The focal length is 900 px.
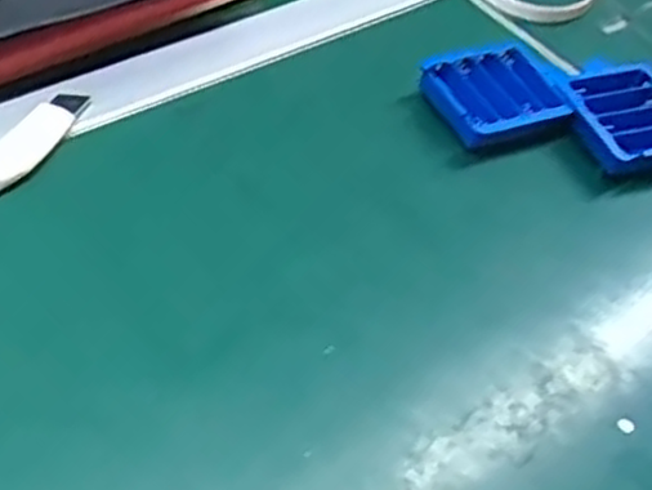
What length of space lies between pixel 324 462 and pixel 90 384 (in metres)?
0.107

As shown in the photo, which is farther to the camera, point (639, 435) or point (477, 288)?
point (477, 288)

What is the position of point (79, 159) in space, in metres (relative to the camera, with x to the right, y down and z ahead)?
(-0.126, -0.044, 0.455)

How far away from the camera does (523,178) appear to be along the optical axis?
510 millimetres

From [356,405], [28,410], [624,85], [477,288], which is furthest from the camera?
[624,85]

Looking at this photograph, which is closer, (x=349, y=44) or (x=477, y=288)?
(x=477, y=288)

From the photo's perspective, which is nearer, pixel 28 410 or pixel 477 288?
pixel 28 410

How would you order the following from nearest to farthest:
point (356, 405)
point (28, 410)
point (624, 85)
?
point (28, 410) < point (356, 405) < point (624, 85)

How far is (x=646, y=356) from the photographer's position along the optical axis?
434mm

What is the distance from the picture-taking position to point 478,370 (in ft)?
1.385

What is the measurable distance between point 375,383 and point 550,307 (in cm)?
10.3

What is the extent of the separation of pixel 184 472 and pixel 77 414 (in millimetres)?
53

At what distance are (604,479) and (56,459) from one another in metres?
0.232

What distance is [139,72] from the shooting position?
52.9 cm

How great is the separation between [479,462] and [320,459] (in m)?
0.068

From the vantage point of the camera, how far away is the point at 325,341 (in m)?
0.421

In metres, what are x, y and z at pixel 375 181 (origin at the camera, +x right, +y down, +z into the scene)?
(0.026, -0.034, 0.503)

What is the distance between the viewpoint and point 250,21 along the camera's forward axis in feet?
1.899

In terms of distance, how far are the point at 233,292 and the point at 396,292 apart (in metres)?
0.079

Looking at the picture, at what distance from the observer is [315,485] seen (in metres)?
0.374

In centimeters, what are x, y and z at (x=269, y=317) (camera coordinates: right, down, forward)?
(-2.7, 3.5, 42.8)

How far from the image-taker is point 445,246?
469 millimetres

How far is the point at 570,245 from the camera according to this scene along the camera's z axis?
0.490 metres
